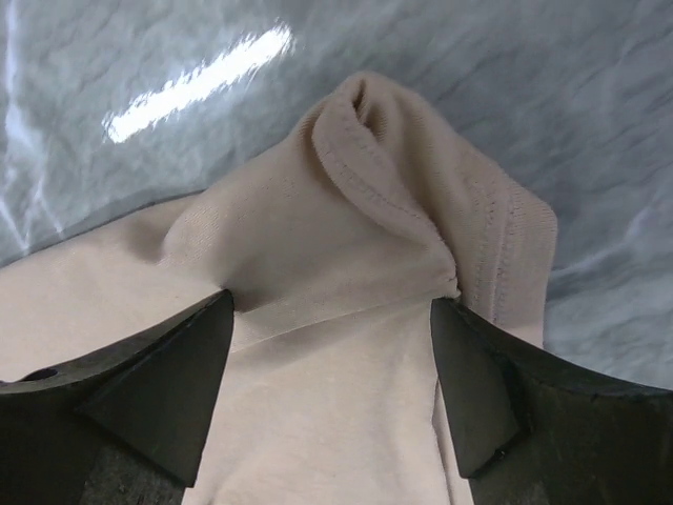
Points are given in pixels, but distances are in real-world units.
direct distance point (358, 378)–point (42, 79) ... 148mm
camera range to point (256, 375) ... 168mm
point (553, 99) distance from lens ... 111mm
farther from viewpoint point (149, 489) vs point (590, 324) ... point (590, 324)
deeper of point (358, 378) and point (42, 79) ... point (358, 378)
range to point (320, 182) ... 123mm
